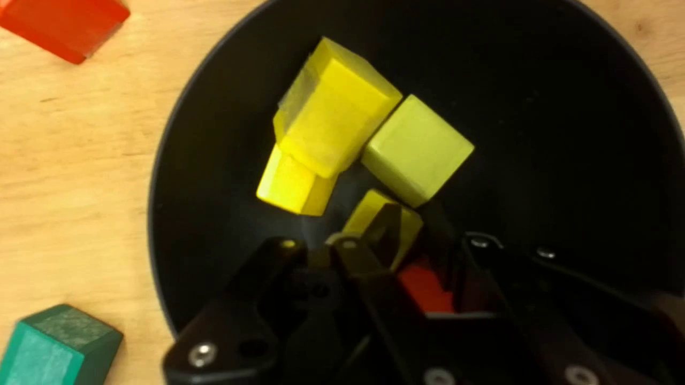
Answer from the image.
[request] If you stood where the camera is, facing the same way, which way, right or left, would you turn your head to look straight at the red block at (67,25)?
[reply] left
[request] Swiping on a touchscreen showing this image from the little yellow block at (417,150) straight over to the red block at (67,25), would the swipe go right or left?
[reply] left
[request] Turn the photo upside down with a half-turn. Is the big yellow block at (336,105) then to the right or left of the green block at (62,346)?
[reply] left
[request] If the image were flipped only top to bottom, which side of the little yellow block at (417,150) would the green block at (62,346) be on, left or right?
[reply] left
